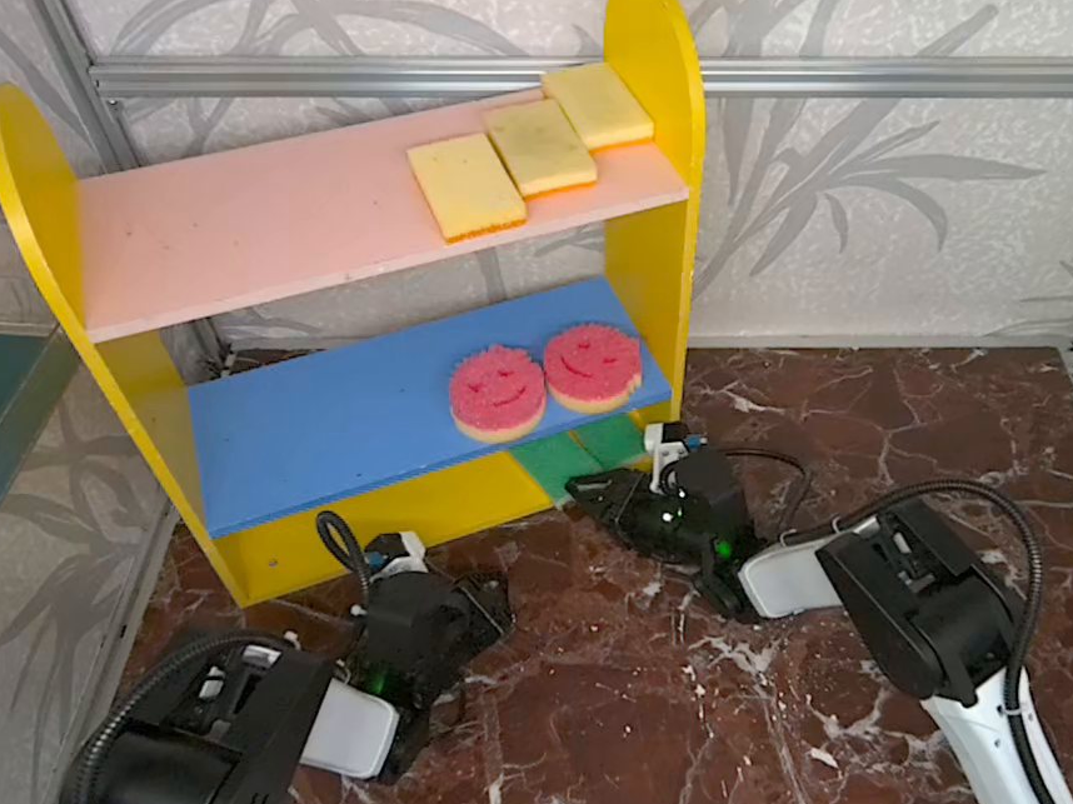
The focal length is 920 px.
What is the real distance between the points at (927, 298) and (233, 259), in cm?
88.0
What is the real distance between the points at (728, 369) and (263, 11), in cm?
67.6
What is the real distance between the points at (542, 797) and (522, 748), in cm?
5.3
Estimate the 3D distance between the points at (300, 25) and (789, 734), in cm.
86.5
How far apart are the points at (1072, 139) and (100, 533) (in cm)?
118.4
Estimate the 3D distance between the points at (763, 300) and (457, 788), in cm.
72.0
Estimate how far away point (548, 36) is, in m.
0.95
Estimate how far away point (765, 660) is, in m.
0.95
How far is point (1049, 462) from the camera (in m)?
1.12
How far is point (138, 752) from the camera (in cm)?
48.1
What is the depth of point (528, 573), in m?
1.02
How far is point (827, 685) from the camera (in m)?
0.94
